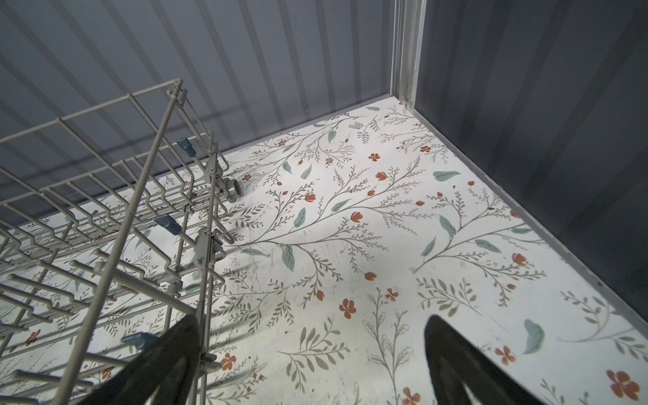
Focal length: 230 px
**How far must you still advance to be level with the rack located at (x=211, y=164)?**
approx. 8.2 in

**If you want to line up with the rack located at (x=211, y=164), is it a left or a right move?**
left

